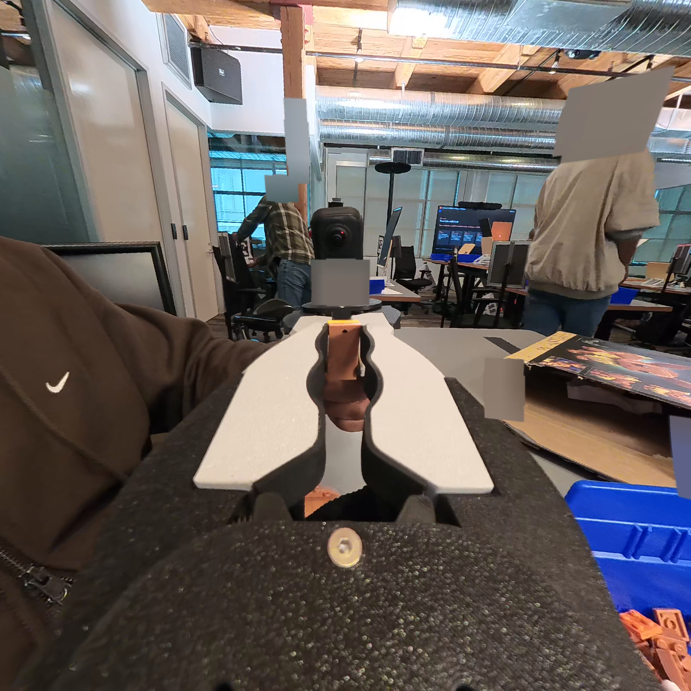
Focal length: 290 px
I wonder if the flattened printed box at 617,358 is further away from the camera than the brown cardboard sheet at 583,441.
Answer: yes
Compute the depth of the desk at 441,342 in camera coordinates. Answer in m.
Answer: about 0.768 m
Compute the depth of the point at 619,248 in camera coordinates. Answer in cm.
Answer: about 117.7 cm
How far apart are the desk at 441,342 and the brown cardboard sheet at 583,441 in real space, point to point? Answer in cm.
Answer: about 41.2 cm
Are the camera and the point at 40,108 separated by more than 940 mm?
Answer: yes
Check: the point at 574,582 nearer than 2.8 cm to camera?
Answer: no
